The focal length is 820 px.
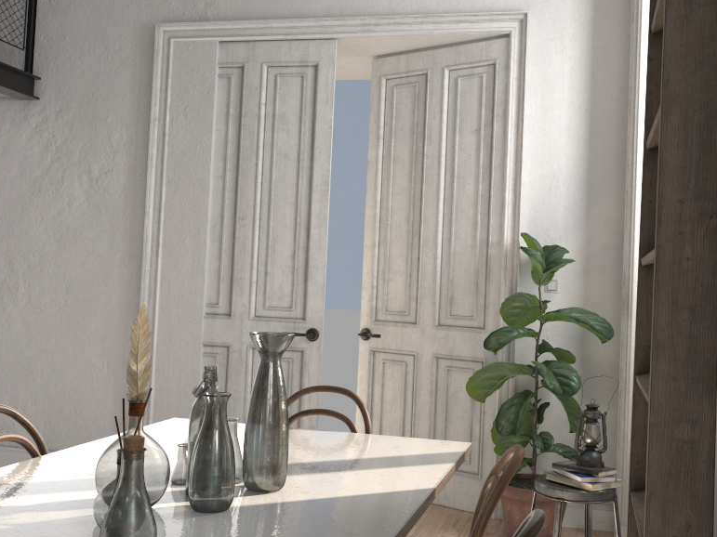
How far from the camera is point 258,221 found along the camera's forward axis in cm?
520

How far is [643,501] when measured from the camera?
1686mm

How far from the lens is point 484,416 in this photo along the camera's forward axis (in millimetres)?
4786

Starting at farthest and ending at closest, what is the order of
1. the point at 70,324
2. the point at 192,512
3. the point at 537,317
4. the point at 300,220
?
the point at 70,324
the point at 300,220
the point at 537,317
the point at 192,512

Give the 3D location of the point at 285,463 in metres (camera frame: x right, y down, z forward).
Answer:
(-0.18, 0.47, 2.03)

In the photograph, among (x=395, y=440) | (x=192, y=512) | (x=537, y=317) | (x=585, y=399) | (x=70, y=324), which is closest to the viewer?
(x=192, y=512)

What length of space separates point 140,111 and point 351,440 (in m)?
3.42

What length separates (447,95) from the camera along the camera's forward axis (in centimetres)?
507

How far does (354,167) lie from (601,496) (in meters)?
43.9

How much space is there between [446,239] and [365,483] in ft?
9.93

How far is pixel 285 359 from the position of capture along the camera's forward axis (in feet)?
16.8

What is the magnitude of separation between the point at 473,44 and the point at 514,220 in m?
1.13

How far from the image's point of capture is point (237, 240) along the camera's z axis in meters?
5.22

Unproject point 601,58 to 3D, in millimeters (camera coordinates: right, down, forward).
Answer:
(1387, -1199, 4630)

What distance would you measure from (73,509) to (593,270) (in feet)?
11.3

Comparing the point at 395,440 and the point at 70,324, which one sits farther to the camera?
the point at 70,324

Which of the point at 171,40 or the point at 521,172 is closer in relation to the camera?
the point at 521,172

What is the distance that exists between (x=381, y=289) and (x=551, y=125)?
4.90 feet

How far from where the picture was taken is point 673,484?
1291mm

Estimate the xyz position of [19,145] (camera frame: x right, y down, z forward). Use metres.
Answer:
(-2.27, -0.83, 5.66)

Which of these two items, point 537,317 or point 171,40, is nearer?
point 537,317

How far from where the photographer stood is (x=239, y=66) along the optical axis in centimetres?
528

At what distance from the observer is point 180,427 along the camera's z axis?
2866mm
